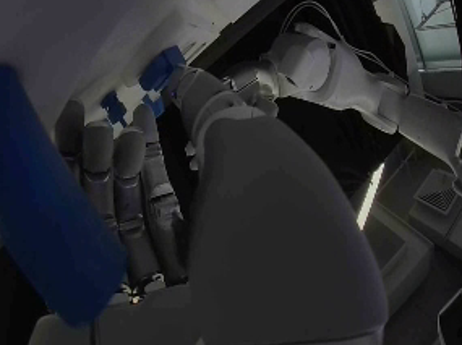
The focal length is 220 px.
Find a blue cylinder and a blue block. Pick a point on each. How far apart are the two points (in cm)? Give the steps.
Blue cylinder: at (44, 219), depth ≈ 3.0 cm
Blue block: at (161, 68), depth ≈ 12.7 cm
Difference in the image plane ≈ 4.9 cm
Depth difference = 12.7 - 3.0 = 9.7 cm
Distance = √(difference in the image plane² + depth difference²) = √(4.9² + 9.7²) = 10.9 cm
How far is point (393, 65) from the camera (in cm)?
100.4
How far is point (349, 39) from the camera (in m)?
1.02
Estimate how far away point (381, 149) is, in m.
1.17
